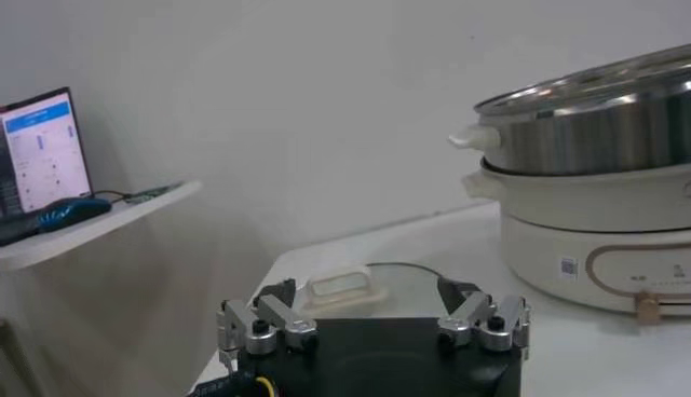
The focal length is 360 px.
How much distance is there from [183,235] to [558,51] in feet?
2.88

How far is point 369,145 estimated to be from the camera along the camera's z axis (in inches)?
28.78

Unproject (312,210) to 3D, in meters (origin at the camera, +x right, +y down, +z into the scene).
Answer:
(-0.080, 0.020, 0.783)

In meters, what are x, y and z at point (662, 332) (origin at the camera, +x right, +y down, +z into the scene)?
(0.274, 0.114, 0.307)

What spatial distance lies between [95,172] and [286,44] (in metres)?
0.54

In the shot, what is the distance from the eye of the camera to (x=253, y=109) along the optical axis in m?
0.74

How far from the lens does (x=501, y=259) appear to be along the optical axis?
19.88 inches

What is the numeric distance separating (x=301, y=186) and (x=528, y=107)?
52.0 cm

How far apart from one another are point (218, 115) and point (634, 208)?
71.3cm

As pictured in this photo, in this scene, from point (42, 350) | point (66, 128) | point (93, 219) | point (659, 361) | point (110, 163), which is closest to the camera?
point (659, 361)

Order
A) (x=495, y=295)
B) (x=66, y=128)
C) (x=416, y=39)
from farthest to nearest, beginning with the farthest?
(x=66, y=128) > (x=416, y=39) > (x=495, y=295)

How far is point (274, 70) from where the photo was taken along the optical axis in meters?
0.71

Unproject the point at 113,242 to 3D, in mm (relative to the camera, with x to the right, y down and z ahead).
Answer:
(-575, 99, 861)

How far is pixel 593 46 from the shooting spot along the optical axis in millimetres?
640

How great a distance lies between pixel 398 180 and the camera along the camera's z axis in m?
0.74

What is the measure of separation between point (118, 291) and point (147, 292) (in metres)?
0.08

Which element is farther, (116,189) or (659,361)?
(116,189)

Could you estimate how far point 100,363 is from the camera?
3.159 ft

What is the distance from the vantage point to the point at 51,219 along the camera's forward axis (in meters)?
0.48

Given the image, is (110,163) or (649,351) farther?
(110,163)

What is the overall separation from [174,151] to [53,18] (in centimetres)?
36.0

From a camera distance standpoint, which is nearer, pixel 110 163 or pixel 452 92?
pixel 452 92

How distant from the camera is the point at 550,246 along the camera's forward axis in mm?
361
